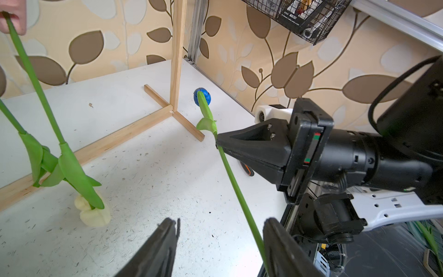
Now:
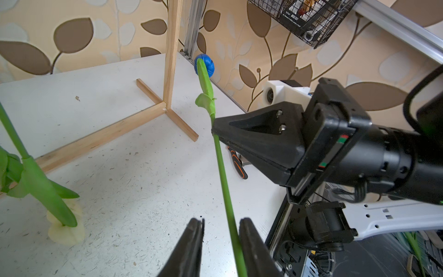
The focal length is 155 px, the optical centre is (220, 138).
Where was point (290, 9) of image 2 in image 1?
[288, 9]
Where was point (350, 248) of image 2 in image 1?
[362, 243]
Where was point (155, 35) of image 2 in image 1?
[160, 43]
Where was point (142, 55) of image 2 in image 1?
[148, 63]
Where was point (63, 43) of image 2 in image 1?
[77, 55]
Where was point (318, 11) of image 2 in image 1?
[315, 9]
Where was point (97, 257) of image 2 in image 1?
[114, 250]
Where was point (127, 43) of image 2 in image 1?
[135, 52]
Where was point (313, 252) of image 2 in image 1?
[324, 246]
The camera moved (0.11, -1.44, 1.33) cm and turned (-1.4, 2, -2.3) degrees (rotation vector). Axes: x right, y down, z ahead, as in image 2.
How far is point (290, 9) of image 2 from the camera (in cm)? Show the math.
Match in image 1: (288, 9)
Lens distortion: small, but non-square pixels can throw off triangulation
Depth ≈ 36.8 cm
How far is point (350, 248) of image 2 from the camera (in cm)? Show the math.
Match in image 1: (362, 243)
Lens distortion: small, but non-square pixels can throw off triangulation
Depth ≈ 44.5 cm
